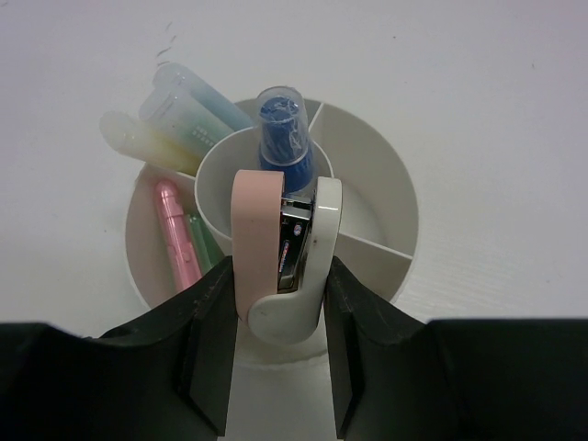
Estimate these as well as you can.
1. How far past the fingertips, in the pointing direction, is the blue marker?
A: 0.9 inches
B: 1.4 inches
A
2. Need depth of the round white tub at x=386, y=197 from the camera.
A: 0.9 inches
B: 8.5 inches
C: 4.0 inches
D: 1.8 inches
B
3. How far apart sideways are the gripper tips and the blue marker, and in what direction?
right: 0.1 inches
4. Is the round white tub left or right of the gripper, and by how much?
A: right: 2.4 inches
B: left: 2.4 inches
A
